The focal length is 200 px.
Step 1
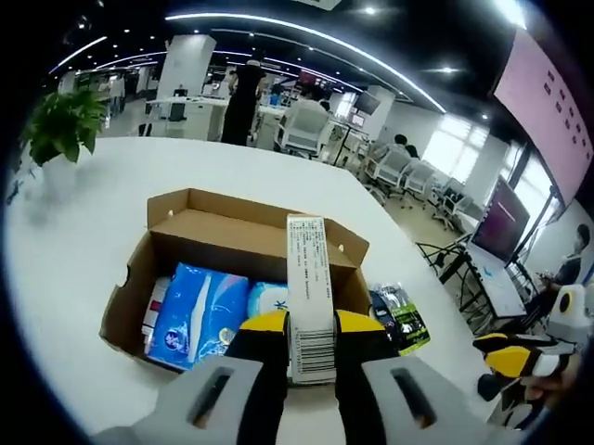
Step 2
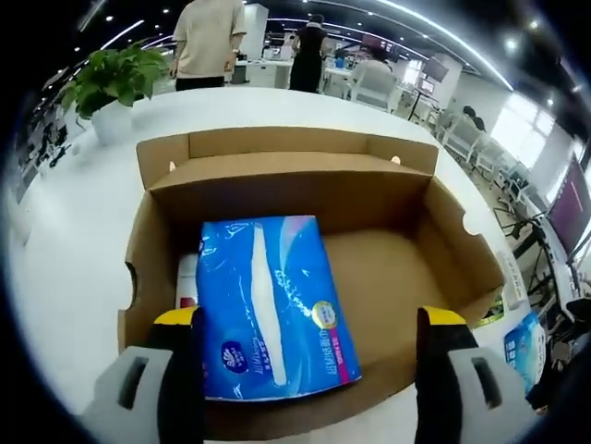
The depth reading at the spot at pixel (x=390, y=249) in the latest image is 22.1 centimeters.
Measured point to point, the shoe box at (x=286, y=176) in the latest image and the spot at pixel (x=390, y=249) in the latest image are 15.3 centimeters apart.
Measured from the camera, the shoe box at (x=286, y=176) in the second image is 14.8 centimeters away.
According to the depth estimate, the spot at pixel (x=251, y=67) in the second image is 206.9 centimeters from the camera.
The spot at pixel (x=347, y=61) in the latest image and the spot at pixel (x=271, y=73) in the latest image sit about 298.1 centimeters from each other.
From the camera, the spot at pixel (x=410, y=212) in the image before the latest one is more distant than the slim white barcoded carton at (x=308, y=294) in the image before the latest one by 311.8 centimeters.
